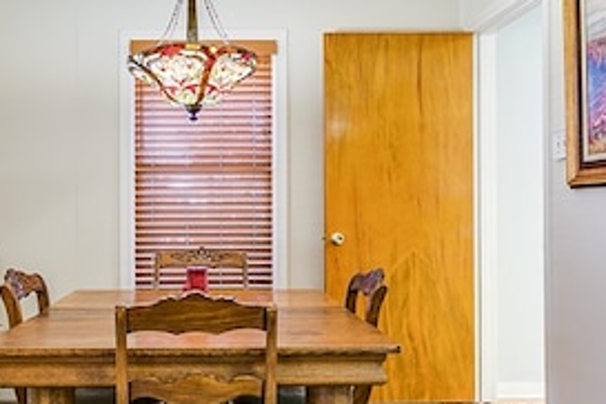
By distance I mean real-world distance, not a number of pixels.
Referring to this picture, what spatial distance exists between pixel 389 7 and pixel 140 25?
1519 mm

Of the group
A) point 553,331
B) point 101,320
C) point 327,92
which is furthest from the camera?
point 327,92

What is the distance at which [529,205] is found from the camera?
14.9 feet

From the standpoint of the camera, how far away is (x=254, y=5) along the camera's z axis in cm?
425

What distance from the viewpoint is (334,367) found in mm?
2001

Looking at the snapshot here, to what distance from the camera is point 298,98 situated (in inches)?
169

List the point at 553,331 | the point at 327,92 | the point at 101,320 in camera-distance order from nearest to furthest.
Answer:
the point at 101,320
the point at 553,331
the point at 327,92

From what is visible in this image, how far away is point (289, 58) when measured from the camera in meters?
4.29

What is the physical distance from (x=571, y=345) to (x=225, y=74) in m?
1.83

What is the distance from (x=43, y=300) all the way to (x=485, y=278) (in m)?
2.59

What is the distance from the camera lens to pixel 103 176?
4.13 m

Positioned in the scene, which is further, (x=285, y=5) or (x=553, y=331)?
(x=285, y=5)

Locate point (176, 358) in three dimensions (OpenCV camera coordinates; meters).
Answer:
(-0.35, 0.43, 1.89)

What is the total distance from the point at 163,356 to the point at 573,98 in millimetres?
2041

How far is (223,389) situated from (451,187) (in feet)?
8.66

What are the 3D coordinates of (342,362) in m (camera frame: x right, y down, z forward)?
(0.10, 0.45, 2.01)

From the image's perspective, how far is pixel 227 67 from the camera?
2.54 meters

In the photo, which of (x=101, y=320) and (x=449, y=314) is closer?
(x=101, y=320)

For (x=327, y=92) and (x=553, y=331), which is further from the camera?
(x=327, y=92)

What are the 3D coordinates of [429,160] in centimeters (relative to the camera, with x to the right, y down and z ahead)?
(71, -24, 416)

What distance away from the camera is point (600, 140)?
2.85 meters

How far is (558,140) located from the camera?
3.22 metres

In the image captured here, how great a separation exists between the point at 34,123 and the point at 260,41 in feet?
4.78
